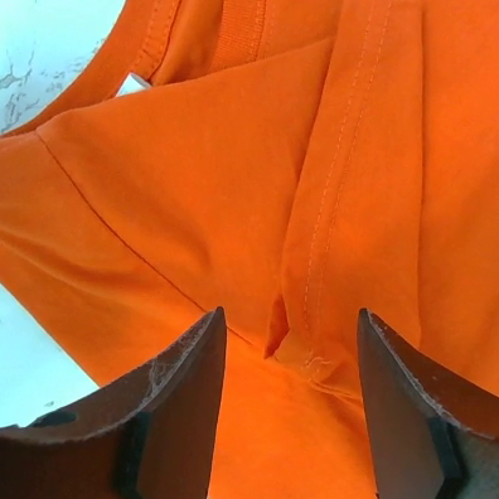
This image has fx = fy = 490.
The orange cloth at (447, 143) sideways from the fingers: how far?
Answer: 63 mm to the right
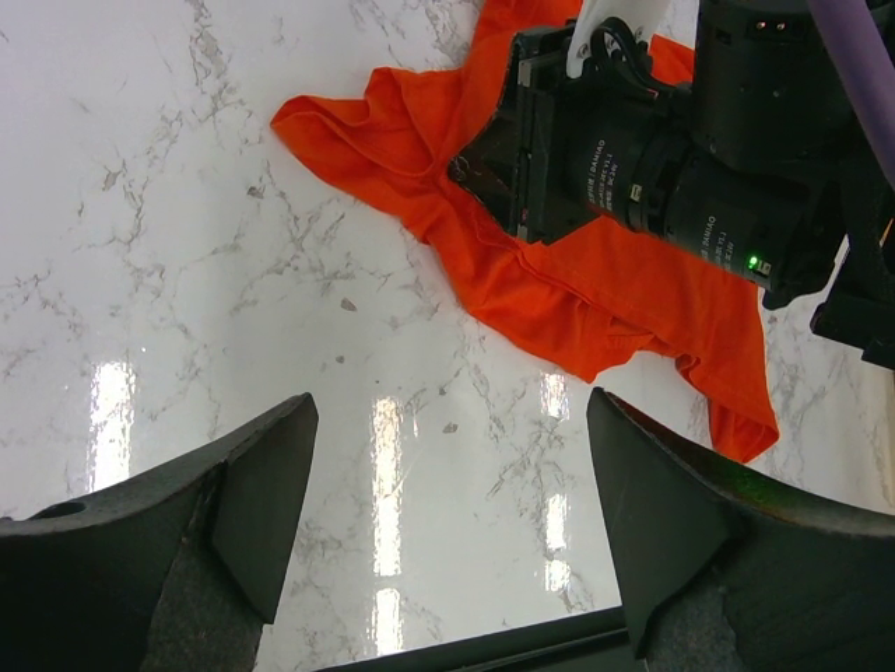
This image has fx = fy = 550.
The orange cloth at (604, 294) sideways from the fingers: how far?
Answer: 114 mm to the right
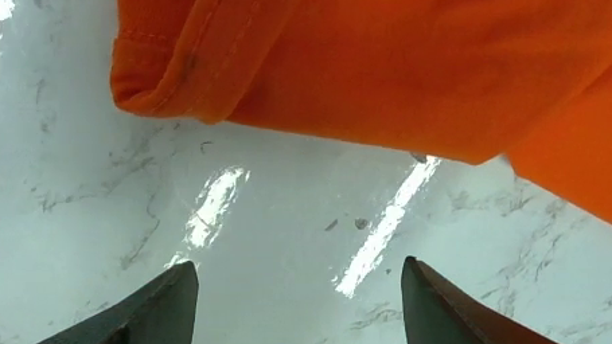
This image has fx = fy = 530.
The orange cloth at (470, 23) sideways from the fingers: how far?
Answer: 52 mm to the right
